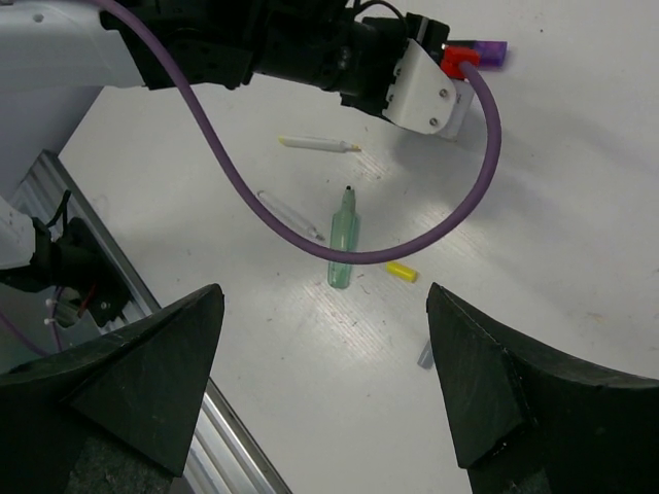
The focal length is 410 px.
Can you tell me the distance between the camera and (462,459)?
10.6 centimetres

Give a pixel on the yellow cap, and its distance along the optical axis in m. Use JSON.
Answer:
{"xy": [403, 273], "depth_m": 0.419}

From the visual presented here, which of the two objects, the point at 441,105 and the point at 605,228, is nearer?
the point at 441,105

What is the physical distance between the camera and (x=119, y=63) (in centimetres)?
26.2

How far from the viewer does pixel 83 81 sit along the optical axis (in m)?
0.268

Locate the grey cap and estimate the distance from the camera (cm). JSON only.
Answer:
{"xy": [424, 357], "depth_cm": 39.5}

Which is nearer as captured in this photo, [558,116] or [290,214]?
[558,116]

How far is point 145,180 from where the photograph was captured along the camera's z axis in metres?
0.625

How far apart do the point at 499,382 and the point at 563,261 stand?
0.332 m

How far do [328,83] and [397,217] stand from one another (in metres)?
0.169

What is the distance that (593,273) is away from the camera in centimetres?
35.4

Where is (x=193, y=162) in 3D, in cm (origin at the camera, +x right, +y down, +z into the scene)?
(-21.0, -12.1, 58.8)

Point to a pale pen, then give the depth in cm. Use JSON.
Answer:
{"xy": [317, 144], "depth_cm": 49.7}

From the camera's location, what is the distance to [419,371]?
15.76 inches

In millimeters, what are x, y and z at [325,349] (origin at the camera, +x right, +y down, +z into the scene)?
(-12, 115, 446)

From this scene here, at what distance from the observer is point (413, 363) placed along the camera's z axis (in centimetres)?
40.4

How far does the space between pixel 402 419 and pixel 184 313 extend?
1.116 ft

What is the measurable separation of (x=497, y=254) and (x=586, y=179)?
0.342 feet

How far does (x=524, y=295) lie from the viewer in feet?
1.225

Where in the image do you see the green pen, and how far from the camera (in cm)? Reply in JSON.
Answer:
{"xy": [343, 242], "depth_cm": 44.8}

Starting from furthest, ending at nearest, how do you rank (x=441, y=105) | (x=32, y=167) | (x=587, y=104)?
(x=32, y=167) > (x=587, y=104) > (x=441, y=105)
